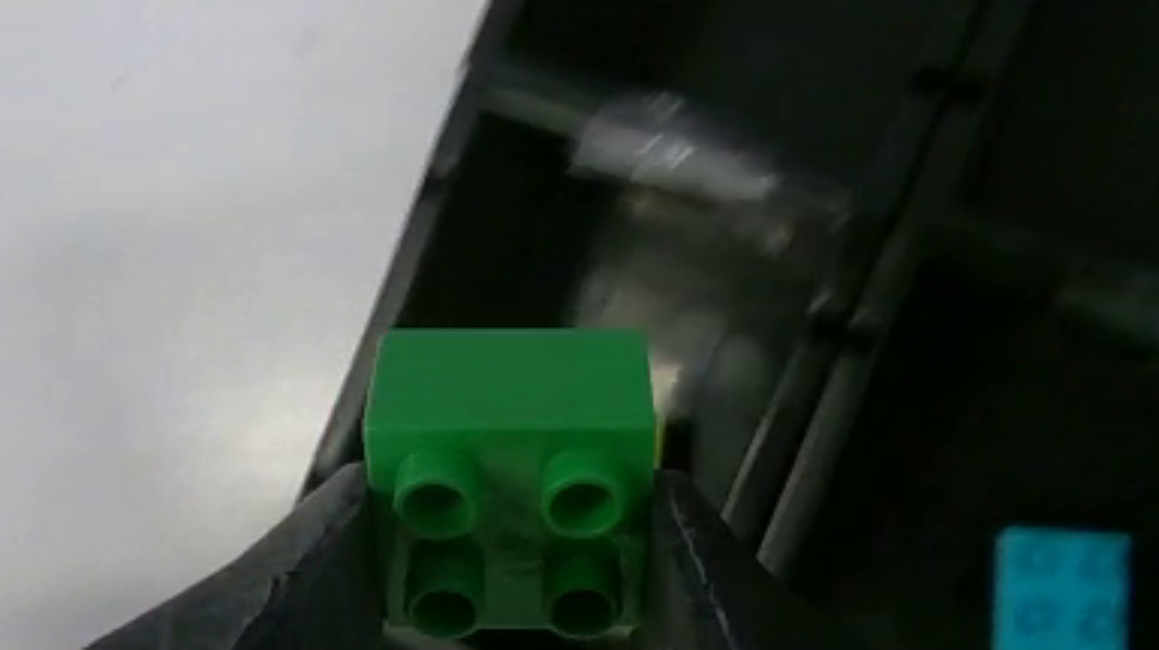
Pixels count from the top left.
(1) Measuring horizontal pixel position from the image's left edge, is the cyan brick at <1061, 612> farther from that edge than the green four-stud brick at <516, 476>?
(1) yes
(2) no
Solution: (1)
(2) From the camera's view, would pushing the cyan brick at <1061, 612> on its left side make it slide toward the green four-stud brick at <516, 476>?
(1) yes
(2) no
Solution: (2)
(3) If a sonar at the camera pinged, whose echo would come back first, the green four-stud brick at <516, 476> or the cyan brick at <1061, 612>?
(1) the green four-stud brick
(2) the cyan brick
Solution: (1)
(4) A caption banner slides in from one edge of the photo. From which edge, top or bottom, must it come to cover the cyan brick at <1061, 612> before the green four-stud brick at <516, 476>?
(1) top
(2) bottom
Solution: (2)
